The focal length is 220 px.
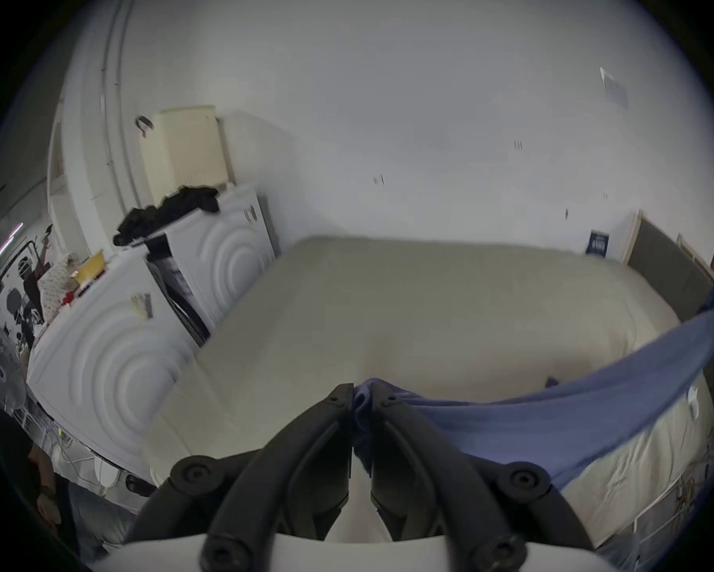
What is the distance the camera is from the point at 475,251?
0.859 meters

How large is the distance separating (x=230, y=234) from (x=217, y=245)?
9.4 cm

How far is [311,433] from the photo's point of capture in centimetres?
6.8

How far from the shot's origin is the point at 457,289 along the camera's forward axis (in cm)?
66.5

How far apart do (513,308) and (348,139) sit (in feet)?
3.080

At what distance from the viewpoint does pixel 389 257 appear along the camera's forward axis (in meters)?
0.874

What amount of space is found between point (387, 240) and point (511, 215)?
62.2cm

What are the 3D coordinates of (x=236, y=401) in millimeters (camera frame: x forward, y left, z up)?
(431, 284, -266)

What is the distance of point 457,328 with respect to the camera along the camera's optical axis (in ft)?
1.756

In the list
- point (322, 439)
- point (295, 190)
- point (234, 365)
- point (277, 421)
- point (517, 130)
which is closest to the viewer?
point (322, 439)

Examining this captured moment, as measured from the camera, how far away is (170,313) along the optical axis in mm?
568

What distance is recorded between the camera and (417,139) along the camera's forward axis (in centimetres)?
80.7

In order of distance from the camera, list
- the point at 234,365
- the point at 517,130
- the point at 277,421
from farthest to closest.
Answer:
the point at 517,130
the point at 234,365
the point at 277,421

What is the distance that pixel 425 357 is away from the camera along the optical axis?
48.2cm

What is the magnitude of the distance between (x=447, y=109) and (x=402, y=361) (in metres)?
0.972

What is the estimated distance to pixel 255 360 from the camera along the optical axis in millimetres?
526

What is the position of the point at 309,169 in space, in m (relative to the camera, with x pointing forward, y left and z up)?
(0.992, 0.237, 0.571)

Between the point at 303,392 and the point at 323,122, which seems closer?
the point at 303,392

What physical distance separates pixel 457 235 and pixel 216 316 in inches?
44.70

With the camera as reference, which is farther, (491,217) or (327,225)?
(327,225)

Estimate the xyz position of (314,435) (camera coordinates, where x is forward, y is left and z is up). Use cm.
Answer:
(6.8, 1.6, -5.3)

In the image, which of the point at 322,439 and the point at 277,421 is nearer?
the point at 322,439

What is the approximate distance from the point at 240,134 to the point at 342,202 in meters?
0.708
